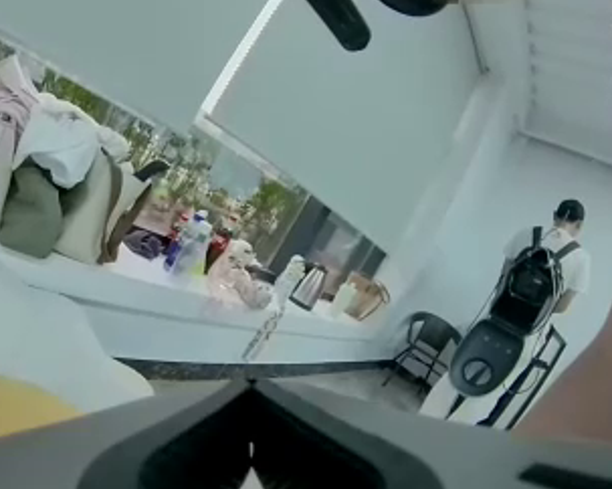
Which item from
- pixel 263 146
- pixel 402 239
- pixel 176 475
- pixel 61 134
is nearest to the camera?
pixel 176 475

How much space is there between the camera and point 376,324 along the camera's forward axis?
2281 mm

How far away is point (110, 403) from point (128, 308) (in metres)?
0.32

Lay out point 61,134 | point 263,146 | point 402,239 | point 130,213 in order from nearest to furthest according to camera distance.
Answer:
point 61,134 < point 130,213 < point 263,146 < point 402,239

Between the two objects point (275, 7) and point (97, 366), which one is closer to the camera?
point (97, 366)

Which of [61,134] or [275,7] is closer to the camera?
[61,134]

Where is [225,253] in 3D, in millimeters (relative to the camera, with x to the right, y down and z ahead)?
(-301, 35, 1112)

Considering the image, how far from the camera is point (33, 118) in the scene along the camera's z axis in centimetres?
44.8

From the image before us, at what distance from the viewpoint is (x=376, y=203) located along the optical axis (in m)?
1.79

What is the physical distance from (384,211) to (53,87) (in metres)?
1.78

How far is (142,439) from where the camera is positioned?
0.200 ft

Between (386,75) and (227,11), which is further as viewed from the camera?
(386,75)

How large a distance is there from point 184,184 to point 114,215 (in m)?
0.54

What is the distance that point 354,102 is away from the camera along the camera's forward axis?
1314mm

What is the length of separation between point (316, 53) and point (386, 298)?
5.658ft

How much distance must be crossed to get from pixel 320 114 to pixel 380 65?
1.488ft

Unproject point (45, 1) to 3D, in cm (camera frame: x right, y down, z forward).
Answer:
(-59.0, -58.4, 43.1)

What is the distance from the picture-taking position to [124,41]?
0.61 m

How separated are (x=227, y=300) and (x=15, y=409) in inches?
28.21

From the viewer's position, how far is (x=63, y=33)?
498 millimetres

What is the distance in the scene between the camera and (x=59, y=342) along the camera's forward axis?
1.570ft

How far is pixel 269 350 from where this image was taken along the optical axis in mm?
1358

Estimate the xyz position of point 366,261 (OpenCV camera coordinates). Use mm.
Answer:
(442, 125, 2235)
